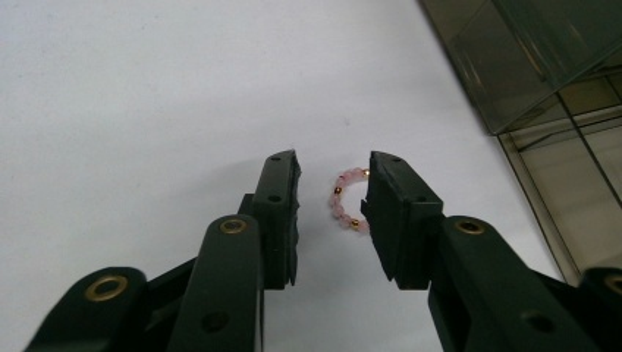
1. Camera-to-surface at column 433, row 129 range in centimeters?
approximately 14.4 centimetres
2. Is the surface at column 311, row 19 more in the foreground than the surface at column 160, row 283? Return a boolean.
false
3. Would you say the surface at column 165, row 96 or the surface at column 436, row 25 is farther from the camera?
the surface at column 436, row 25
4. depth from camera for the surface at column 88, row 116
Measure in centimeters.
approximately 12.1 centimetres
5. What's the camera depth reading for the surface at column 304, row 121 in centimeters?
approximately 13.6 centimetres
